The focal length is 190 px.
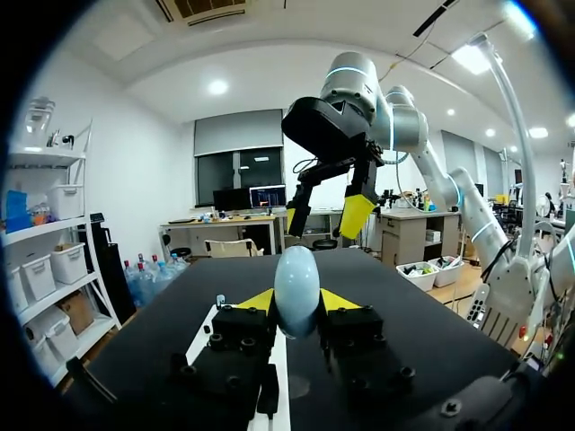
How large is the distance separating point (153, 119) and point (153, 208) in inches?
51.26

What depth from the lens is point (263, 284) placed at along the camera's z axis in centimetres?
48.8

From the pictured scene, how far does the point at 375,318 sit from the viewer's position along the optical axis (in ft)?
0.27

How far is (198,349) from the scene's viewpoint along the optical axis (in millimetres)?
217

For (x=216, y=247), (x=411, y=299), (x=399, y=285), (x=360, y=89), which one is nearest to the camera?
(x=360, y=89)

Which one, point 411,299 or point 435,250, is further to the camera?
point 435,250

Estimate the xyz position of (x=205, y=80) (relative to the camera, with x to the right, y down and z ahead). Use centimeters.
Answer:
(-109.1, -166.6, 161.5)

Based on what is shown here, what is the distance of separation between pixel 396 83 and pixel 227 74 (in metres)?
2.10

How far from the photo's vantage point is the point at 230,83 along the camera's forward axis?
5.933 ft

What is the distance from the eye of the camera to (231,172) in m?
2.99

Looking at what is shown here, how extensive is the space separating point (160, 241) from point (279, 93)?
106.64 inches

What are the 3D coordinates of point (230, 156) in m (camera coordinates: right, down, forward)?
(-1.119, -1.065, 2.959)

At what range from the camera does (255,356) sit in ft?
0.22

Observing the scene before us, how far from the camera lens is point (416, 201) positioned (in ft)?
7.75

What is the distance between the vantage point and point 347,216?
0.17 metres

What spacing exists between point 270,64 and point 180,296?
2.23 meters

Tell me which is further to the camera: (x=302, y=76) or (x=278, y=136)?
(x=278, y=136)

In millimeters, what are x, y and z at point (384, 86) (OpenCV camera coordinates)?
(1181, -1770, 1858)

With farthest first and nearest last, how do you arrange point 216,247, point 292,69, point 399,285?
1. point 292,69
2. point 216,247
3. point 399,285

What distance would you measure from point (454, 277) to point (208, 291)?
2.03m

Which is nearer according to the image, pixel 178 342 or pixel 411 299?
pixel 178 342

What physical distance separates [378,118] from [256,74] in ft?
7.19

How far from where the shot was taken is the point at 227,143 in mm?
2848
